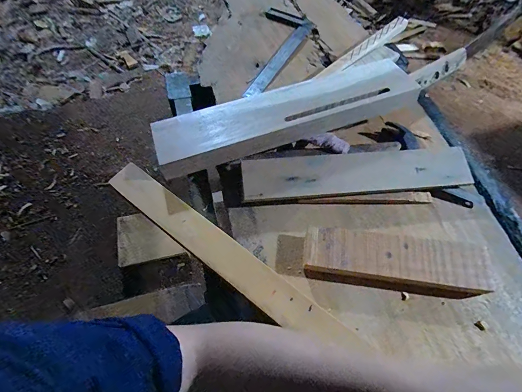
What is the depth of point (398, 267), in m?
0.42
